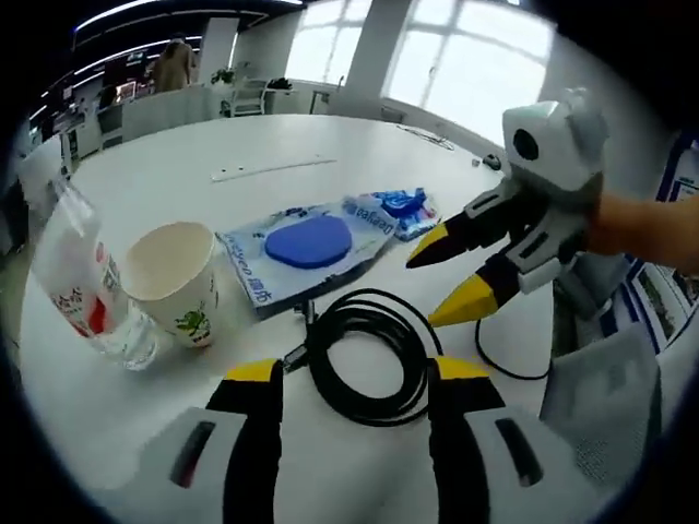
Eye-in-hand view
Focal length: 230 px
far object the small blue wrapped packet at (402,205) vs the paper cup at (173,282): the small blue wrapped packet
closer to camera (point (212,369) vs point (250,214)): point (212,369)
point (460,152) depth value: 131.8 cm
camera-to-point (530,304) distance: 30.1 cm
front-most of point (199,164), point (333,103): point (199,164)
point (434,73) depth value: 183.9 cm
